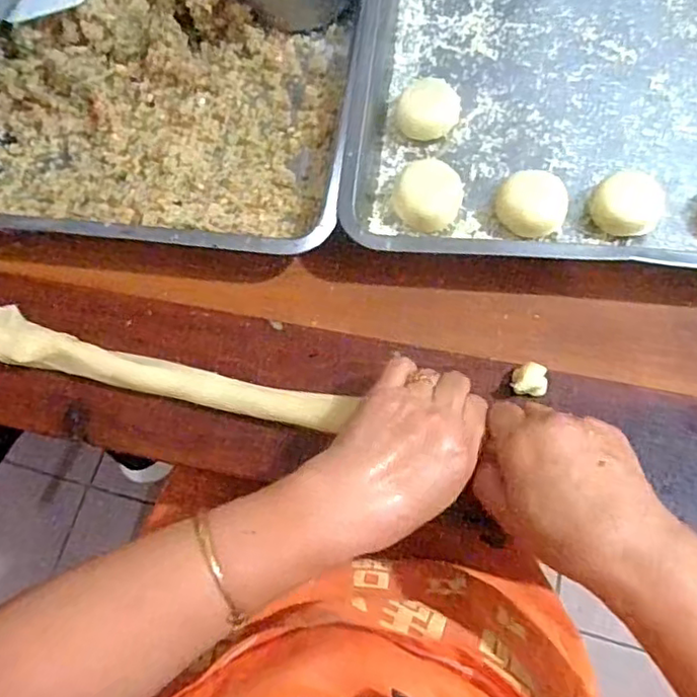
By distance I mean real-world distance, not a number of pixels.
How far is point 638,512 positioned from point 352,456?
0.158m

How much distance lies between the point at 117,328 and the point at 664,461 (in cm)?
43.4

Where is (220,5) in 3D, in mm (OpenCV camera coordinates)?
(-115, -309, 538)

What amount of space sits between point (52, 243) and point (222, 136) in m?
0.169

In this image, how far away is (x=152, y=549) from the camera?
34.3 centimetres

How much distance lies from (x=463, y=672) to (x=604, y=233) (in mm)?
323

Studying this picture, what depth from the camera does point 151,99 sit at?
563 millimetres

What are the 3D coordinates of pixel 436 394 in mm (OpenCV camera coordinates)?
(57, 28, 408)

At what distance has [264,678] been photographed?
0.365 meters

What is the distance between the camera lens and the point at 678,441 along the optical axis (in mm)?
450

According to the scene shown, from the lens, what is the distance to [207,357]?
0.518 metres

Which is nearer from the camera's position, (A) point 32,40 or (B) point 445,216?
(B) point 445,216

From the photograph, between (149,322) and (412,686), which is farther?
(149,322)

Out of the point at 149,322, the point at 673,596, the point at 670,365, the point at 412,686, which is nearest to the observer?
the point at 673,596

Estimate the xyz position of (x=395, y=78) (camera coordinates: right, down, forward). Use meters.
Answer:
(0.041, -0.240, 0.532)

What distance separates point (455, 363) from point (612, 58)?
30.9 cm

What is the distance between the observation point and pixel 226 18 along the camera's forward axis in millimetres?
548

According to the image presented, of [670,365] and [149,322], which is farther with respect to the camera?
[149,322]

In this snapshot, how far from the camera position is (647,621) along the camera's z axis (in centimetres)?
32.1

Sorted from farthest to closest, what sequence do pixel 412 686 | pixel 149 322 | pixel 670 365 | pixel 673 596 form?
pixel 149 322 → pixel 670 365 → pixel 412 686 → pixel 673 596

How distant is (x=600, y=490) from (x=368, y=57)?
1.208 feet

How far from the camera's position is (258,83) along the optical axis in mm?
555

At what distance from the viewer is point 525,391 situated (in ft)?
1.480
